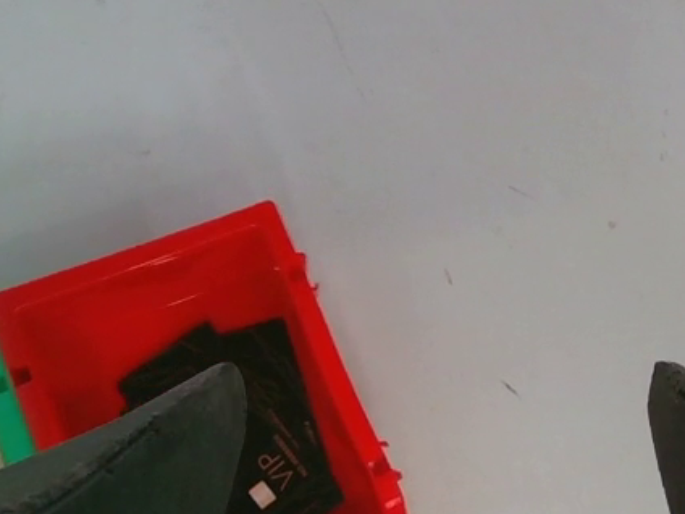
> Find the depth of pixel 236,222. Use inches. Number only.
12.1
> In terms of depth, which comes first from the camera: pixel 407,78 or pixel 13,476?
pixel 13,476
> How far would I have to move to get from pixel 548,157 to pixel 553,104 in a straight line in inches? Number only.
1.4
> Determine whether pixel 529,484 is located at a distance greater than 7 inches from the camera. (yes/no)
Yes.
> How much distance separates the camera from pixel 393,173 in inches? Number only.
15.7
